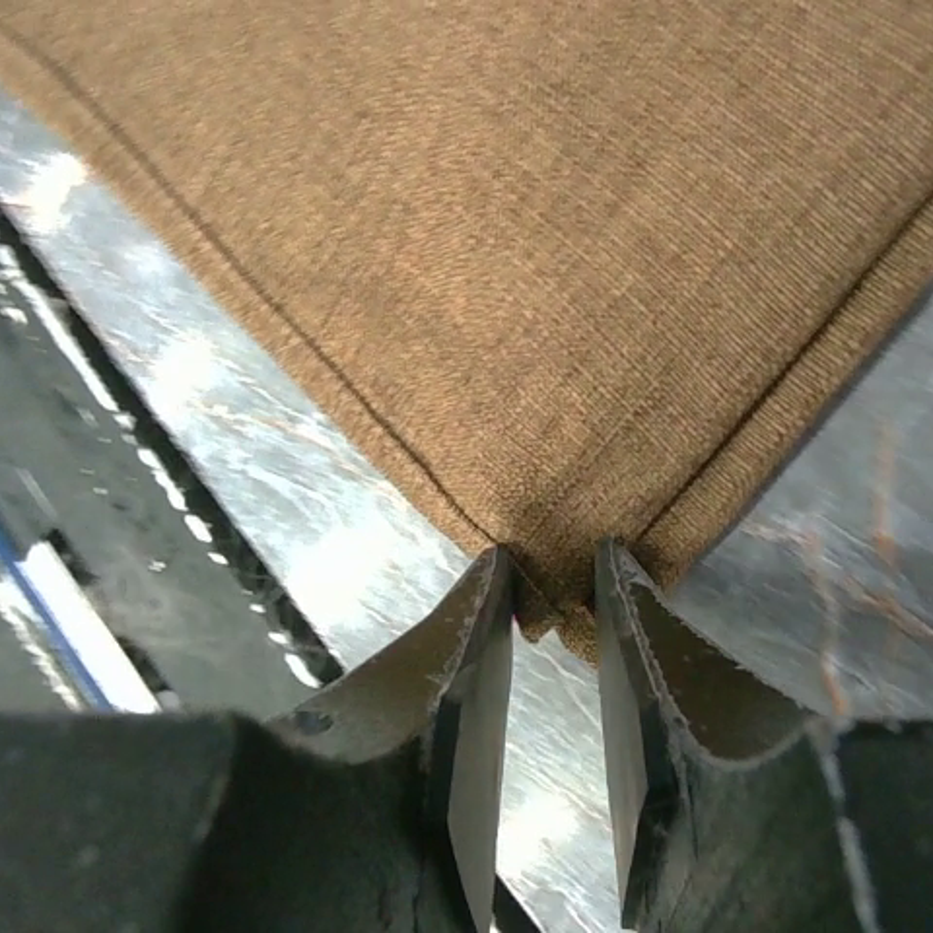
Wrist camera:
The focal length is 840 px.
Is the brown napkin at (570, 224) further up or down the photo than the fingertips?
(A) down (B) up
B
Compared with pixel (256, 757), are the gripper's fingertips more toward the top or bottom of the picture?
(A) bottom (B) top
B
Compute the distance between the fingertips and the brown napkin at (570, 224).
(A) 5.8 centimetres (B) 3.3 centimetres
A
